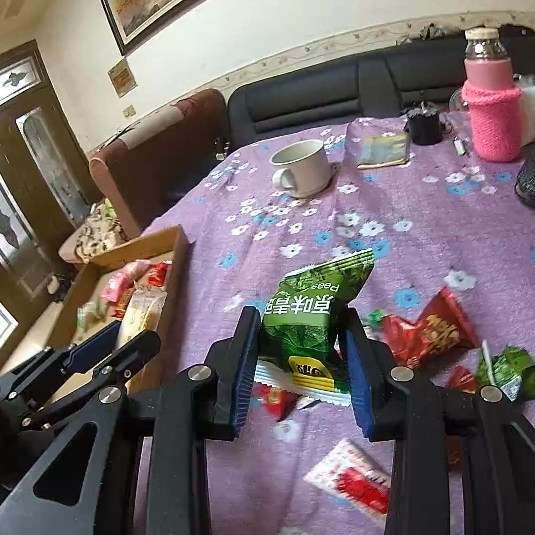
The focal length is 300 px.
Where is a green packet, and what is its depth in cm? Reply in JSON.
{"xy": [299, 328], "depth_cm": 10.1}
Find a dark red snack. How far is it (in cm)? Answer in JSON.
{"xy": [442, 326], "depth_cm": 18.4}
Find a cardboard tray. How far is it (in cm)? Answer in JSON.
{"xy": [60, 337], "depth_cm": 32.1}
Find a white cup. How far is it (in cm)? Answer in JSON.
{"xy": [302, 166], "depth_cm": 41.5}
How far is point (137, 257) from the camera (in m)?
0.46
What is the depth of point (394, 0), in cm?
116.9
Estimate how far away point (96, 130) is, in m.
2.54
